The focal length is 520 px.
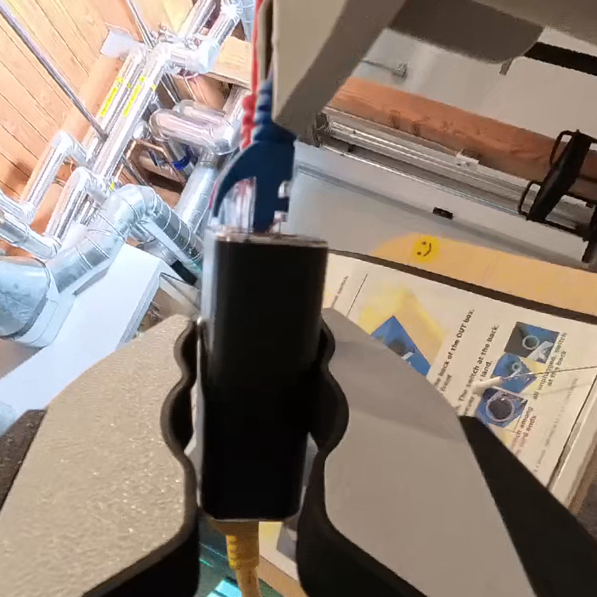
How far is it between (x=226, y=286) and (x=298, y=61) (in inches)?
1.55

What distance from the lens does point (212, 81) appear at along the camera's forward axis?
380.2 cm

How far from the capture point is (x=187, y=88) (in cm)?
376.3

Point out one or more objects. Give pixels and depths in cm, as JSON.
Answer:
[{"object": "switch", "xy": [260, 377], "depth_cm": 10.0}]

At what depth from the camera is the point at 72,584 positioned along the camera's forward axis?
2.33 inches

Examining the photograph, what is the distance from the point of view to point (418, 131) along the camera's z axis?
313.1 centimetres

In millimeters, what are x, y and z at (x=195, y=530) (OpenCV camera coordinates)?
(-15, 33, 70)

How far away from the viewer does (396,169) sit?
5.072 meters

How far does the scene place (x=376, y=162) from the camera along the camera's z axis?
201.45 inches

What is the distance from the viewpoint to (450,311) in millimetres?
457

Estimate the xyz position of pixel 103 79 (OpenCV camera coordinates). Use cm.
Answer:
(-127.7, -138.2, 343.7)

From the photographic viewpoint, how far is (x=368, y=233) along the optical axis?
4433 millimetres
